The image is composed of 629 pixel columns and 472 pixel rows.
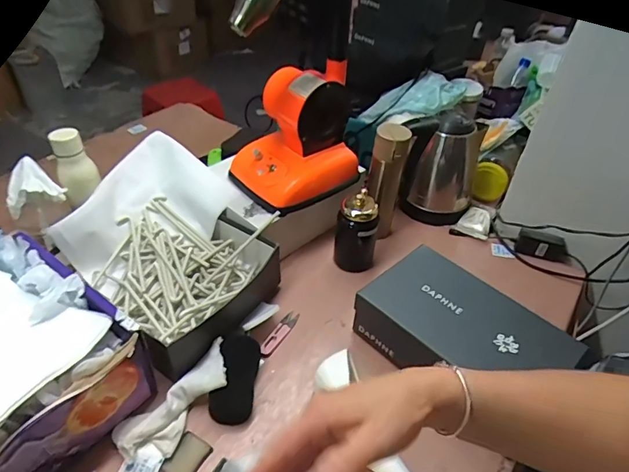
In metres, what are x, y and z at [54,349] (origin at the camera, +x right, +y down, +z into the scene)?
(-0.313, 0.137, 0.554)

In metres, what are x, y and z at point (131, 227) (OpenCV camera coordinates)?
(-0.334, -0.015, 0.840)

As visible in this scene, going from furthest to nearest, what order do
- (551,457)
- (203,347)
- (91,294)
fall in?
(203,347) → (91,294) → (551,457)

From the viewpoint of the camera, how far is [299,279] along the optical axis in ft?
2.763

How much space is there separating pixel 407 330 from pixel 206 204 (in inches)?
17.53

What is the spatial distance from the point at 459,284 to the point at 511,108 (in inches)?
30.48

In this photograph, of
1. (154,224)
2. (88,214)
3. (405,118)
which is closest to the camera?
(88,214)

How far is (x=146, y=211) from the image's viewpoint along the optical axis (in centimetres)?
87.0

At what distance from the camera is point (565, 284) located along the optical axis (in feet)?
2.989

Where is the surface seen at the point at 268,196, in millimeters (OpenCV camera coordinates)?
(-84, -71, 838)

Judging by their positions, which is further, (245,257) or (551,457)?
(245,257)

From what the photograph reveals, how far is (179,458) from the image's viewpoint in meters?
0.614

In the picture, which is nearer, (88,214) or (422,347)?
(422,347)

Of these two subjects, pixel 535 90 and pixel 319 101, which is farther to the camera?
pixel 535 90

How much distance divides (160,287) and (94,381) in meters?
0.233

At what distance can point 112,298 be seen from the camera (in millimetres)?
800

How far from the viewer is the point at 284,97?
2.680 ft

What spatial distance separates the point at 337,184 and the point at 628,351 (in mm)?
647

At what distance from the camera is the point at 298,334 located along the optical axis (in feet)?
2.606

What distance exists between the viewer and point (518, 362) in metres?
0.646

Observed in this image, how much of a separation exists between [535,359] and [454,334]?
0.376 ft

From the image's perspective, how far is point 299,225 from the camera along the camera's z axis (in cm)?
102.5

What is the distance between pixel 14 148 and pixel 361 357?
2131 mm
